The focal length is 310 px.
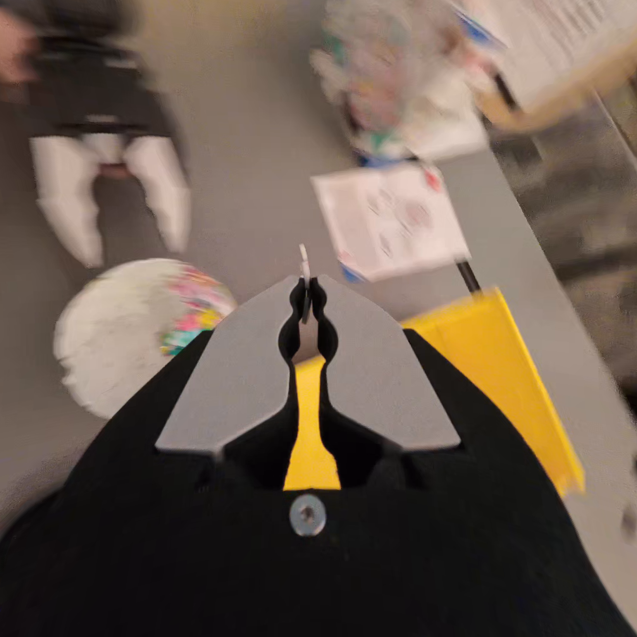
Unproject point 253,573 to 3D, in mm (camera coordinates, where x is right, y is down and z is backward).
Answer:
(-9, 36, -47)

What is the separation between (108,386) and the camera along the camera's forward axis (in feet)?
0.83

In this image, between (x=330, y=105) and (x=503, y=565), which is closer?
(x=503, y=565)

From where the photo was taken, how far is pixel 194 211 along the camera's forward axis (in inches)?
13.65

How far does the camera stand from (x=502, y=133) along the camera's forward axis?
162.3cm

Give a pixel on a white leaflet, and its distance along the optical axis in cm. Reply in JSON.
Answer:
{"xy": [387, 219], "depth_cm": 42.6}

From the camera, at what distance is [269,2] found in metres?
0.42

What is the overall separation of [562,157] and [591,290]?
2.575ft

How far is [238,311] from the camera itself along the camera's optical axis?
4.11 inches

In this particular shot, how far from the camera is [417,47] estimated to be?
0.951 ft

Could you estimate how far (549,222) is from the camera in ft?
5.30

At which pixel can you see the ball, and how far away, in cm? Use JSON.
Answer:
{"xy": [133, 328], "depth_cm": 26.8}

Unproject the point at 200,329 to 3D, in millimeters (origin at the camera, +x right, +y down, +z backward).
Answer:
(-82, 6, -215)

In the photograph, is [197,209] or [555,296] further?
[555,296]

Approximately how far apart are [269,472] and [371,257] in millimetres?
274

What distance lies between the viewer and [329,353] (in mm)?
100

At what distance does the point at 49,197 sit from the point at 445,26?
1.150ft

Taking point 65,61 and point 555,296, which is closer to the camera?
point 65,61

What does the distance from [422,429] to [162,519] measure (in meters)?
0.05
